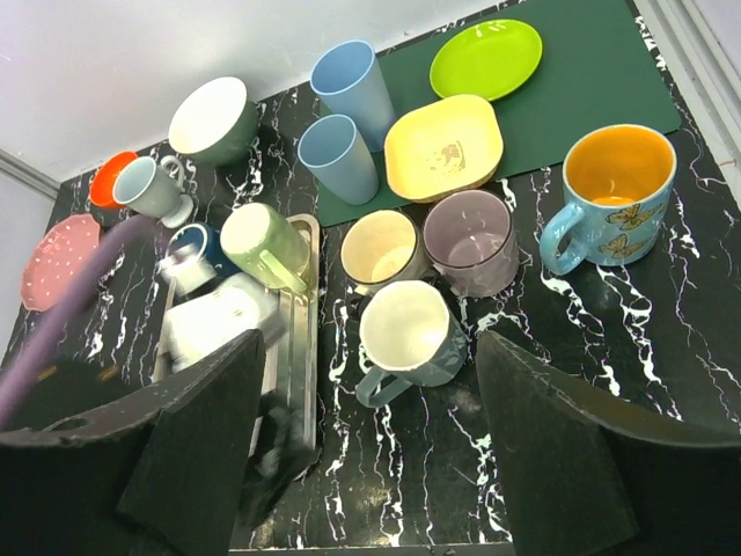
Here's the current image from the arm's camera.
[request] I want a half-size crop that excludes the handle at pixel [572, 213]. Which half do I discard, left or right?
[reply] right
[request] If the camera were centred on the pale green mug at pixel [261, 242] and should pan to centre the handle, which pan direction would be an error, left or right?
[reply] left
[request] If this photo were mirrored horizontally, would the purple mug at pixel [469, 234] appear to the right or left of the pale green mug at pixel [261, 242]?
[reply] left
